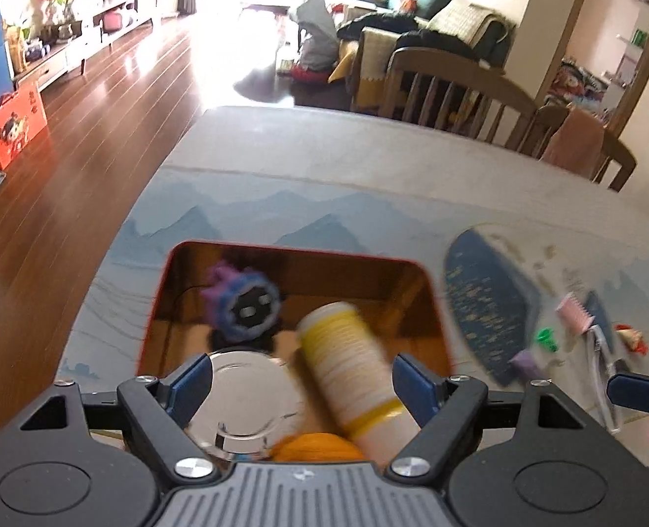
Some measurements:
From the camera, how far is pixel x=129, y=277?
Approx. 0.282 m.
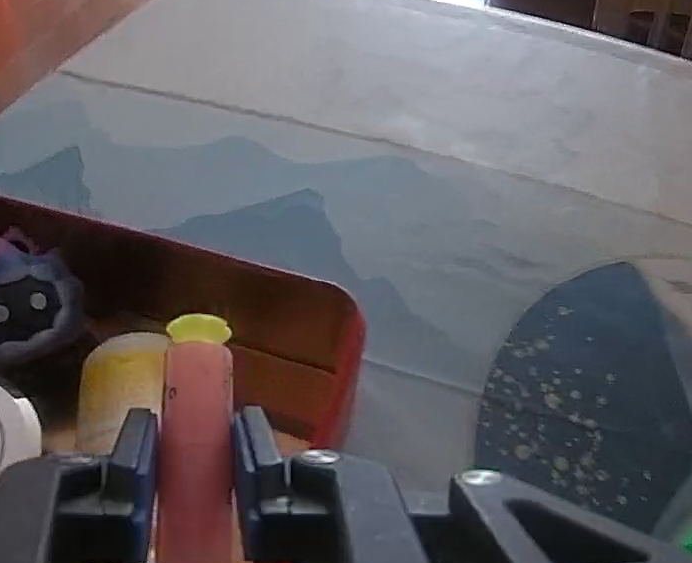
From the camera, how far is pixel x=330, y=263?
Approx. 0.346 m.
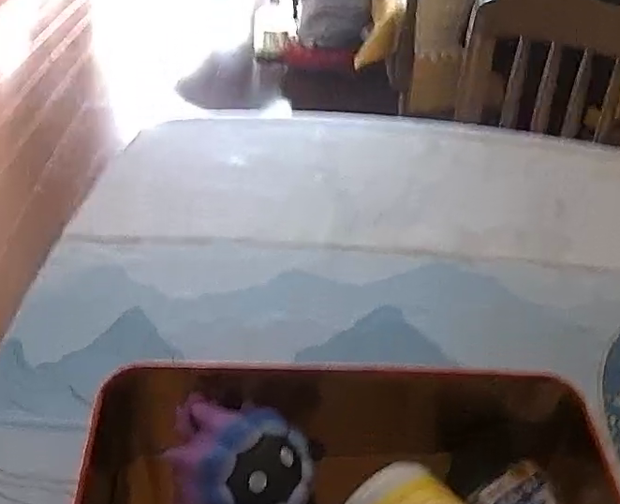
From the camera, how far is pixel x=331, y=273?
Approx. 0.403 m.
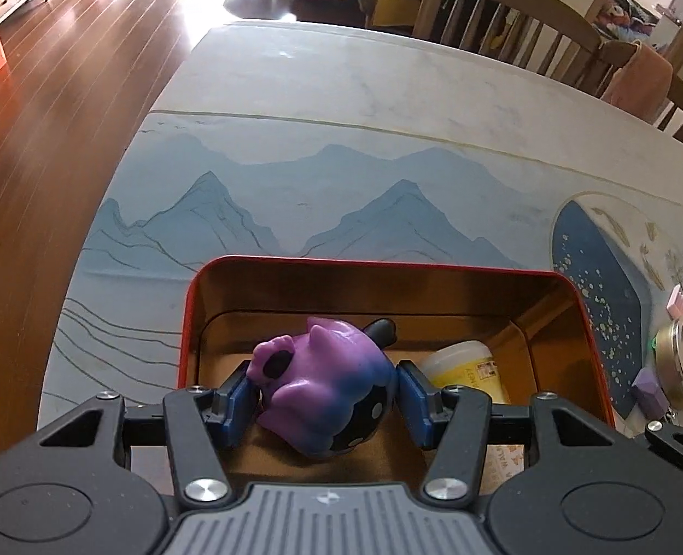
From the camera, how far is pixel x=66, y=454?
Approx. 0.061 m.
